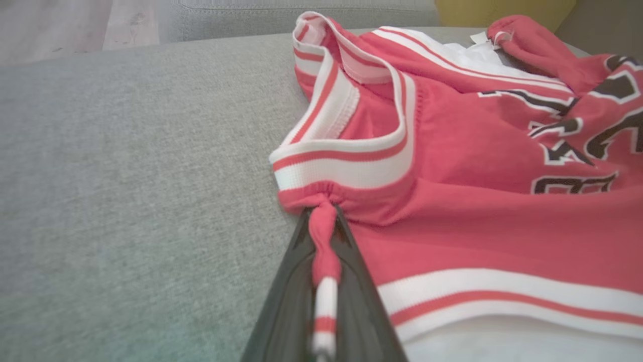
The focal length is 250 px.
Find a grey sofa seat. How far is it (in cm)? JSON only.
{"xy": [193, 19], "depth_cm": 35.3}
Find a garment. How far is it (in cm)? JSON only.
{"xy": [472, 156], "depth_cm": 10.7}
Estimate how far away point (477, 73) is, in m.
0.167
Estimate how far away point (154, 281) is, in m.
0.079
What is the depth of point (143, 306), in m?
0.074
